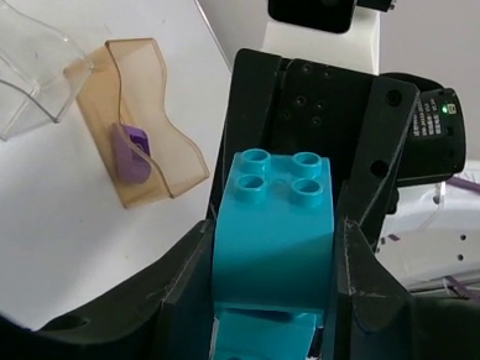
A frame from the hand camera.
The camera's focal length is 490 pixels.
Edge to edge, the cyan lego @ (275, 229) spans 3.1 centimeters.
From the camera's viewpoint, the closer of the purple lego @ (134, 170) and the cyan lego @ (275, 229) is the cyan lego.
